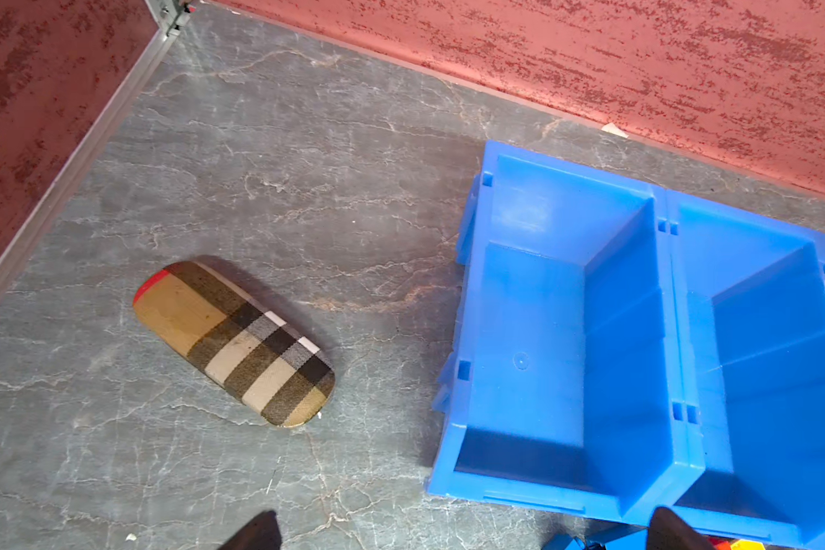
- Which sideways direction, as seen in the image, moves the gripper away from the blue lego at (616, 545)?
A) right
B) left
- B
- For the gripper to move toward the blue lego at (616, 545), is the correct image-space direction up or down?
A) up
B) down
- B
